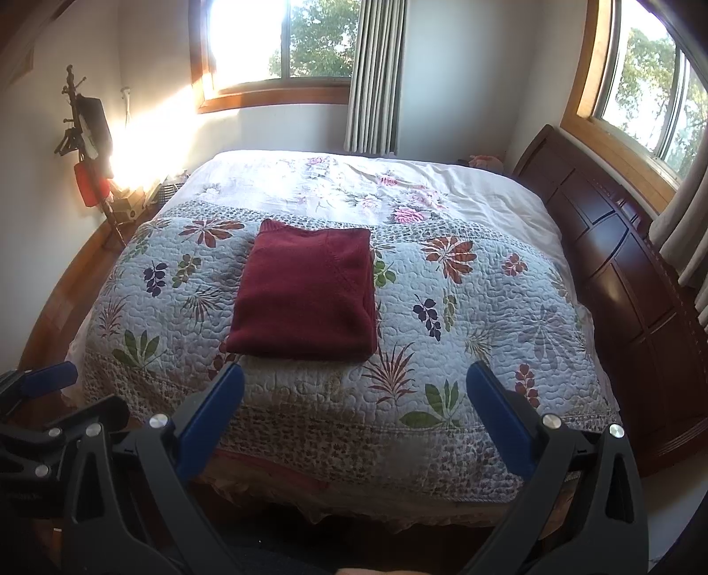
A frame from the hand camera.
Operator: Where in the image do you see a grey curtain, and how far from the camera (in mm)? If it isn't there, say "skip".
Robot: 376,74, 1389 millimetres
Operator: Please verify whether the lens is less than 1800 millimetres from the paler flowered sheet seen at 354,186. If it isn't there, say "skip".
Robot: yes
